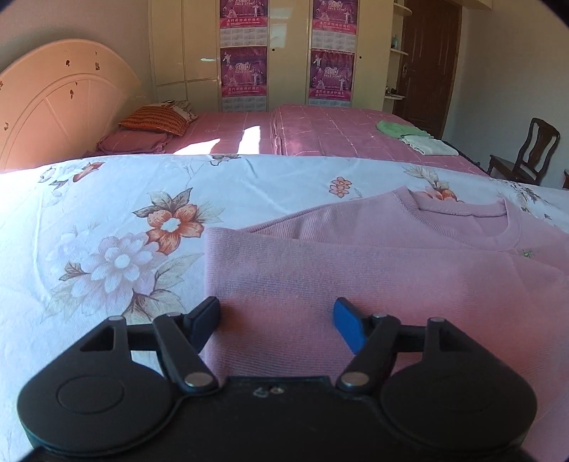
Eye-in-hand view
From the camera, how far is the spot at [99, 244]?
19.3 cm
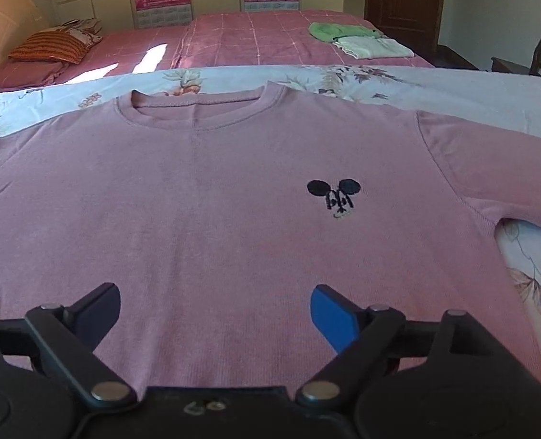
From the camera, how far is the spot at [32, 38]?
135.4 cm
